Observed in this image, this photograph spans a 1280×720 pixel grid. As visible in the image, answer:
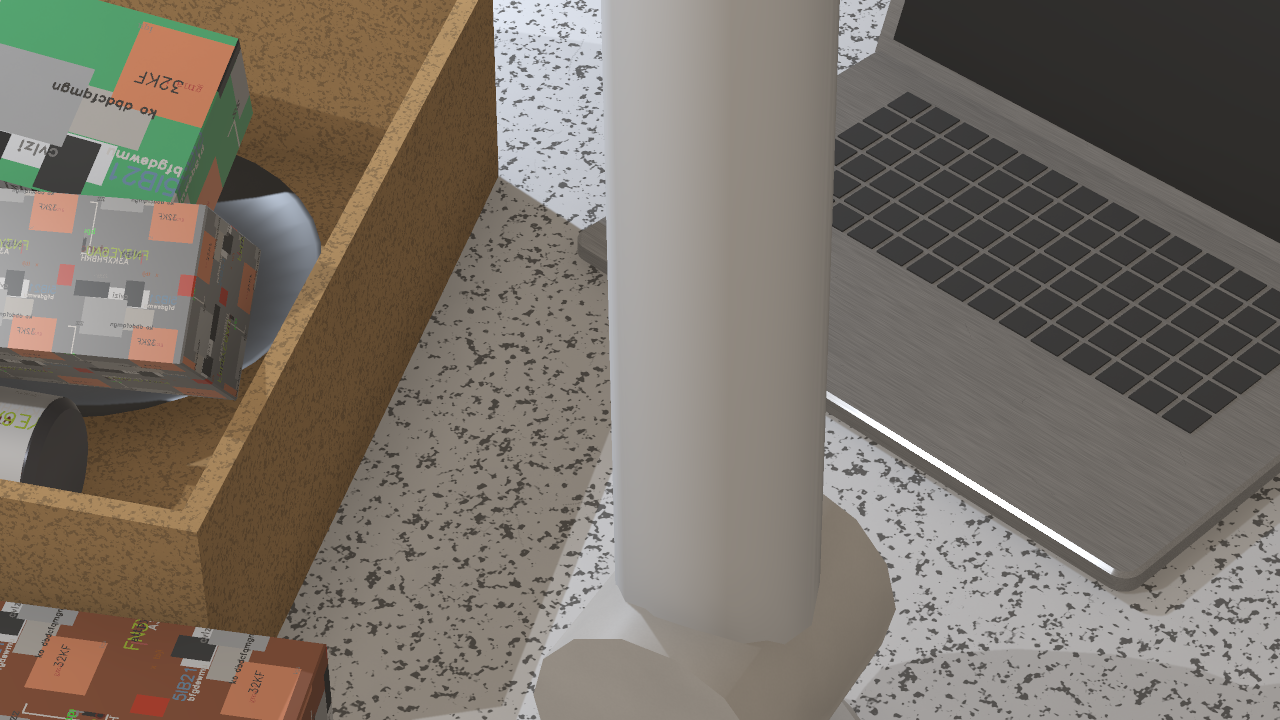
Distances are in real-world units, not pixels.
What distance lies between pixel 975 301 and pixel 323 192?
33.1cm

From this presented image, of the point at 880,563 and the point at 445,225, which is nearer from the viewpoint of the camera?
the point at 880,563

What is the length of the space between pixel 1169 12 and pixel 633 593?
52.5 centimetres

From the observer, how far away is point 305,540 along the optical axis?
1308mm

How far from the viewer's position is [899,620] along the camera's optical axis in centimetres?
129.8

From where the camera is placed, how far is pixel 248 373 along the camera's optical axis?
141.6cm

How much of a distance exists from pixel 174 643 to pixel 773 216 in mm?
342

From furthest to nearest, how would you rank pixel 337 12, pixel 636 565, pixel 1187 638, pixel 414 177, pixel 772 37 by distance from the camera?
pixel 337 12 → pixel 414 177 → pixel 1187 638 → pixel 636 565 → pixel 772 37

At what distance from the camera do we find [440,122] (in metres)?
1.413

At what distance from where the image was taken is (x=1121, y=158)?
1515mm

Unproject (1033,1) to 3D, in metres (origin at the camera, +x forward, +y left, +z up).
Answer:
(1.534, -0.197, 0.180)

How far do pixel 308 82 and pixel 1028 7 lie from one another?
362 millimetres

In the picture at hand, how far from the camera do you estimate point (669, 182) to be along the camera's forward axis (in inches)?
38.20

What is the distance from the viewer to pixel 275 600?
127.9 centimetres

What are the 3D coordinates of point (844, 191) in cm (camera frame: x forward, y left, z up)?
(150.7, -10.1, 8.3)

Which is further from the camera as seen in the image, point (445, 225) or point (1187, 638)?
point (445, 225)

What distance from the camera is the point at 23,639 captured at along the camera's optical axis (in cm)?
118.7
